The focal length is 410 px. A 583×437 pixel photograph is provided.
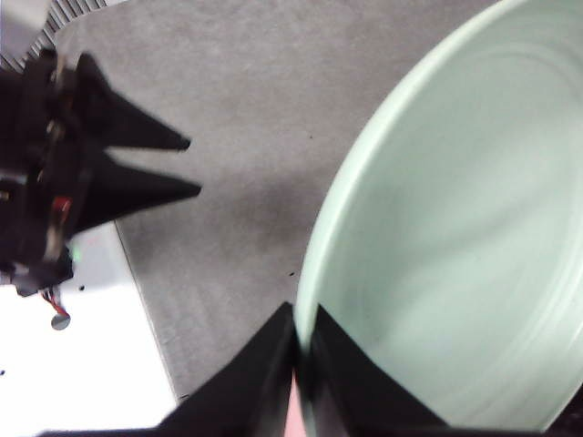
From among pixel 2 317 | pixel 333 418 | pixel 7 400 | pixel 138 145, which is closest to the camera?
pixel 333 418

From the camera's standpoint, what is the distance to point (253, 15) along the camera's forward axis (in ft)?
1.95

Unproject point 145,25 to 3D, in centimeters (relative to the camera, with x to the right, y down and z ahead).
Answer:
(-22.0, -27.6, 59.3)

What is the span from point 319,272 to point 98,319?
0.41 m

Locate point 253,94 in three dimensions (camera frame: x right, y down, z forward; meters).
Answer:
(-0.059, -0.162, 0.541)

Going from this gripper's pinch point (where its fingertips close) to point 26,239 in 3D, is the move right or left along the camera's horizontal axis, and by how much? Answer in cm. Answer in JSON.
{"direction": "left", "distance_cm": 14.3}

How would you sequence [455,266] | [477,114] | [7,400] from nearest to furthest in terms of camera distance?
[477,114]
[455,266]
[7,400]

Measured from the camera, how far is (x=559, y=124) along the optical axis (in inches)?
6.10

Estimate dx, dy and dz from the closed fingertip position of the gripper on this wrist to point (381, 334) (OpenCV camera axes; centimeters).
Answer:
(3.0, 1.5, 3.3)

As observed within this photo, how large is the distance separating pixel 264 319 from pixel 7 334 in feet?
0.87

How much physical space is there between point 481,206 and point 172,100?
18.61 inches

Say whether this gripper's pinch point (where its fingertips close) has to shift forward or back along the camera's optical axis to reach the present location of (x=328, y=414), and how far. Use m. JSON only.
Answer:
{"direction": "back", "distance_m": 0.038}

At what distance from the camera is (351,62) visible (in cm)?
55.7

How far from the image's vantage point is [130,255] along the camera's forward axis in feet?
1.50

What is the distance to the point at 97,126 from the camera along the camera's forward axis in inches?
10.26

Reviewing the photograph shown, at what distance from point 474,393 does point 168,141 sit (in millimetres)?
238

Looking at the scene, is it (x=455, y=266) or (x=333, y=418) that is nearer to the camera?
(x=333, y=418)

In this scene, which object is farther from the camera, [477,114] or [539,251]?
[539,251]

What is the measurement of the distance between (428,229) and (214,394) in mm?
100

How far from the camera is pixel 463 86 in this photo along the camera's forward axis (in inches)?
4.74

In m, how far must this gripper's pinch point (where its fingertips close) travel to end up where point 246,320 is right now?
0.32

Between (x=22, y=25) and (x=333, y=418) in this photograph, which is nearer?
(x=333, y=418)

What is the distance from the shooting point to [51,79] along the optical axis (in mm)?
230

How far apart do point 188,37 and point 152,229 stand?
290mm

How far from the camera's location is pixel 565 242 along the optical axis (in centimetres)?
18.7

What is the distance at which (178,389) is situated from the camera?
0.40 meters

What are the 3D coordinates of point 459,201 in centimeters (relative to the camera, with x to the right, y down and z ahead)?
(5.8, -0.6, 15.0)
